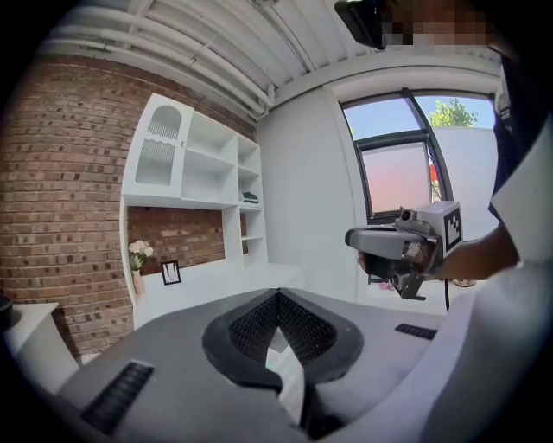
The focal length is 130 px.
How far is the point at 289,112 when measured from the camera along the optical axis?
1.443 metres

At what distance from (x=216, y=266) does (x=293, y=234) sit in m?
0.782

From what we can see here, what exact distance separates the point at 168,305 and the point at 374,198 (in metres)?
1.821

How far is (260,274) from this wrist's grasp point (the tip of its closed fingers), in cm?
83.2

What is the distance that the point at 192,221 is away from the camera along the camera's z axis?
3.111 feet

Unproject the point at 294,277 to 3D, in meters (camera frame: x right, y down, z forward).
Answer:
(0.106, 0.365, 0.810)

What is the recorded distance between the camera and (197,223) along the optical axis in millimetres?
986

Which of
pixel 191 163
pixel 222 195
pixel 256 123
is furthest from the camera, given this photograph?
pixel 256 123

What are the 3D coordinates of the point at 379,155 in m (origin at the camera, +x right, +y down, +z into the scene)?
(1.136, -0.740, 1.150)

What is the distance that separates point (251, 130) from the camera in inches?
66.64

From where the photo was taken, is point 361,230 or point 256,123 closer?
point 361,230

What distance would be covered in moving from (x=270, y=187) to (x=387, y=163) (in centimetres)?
136.0

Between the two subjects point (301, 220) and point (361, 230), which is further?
point (301, 220)

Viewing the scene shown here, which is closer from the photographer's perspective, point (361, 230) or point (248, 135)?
point (361, 230)

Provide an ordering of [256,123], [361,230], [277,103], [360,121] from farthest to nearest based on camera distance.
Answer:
1. [256,123]
2. [277,103]
3. [360,121]
4. [361,230]

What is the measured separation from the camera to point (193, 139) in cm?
90.5

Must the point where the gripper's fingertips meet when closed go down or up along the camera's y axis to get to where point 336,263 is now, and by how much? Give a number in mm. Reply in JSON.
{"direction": "down", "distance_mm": 323}

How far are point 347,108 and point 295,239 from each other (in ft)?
6.006

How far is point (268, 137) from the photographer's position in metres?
1.593

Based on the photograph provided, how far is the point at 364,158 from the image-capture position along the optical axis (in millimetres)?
1245

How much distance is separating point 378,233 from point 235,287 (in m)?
0.729

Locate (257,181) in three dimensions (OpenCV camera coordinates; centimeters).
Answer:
(-20.3, -39.0, 122.7)

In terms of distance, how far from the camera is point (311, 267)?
1.197m

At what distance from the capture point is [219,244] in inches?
44.91

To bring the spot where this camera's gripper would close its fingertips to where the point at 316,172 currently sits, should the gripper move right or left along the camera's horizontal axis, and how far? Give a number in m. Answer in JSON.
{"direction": "right", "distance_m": 0.377}

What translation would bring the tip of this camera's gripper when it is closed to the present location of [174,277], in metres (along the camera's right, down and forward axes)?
(-0.694, 0.316, 0.581)

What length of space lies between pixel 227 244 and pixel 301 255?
2.323 feet
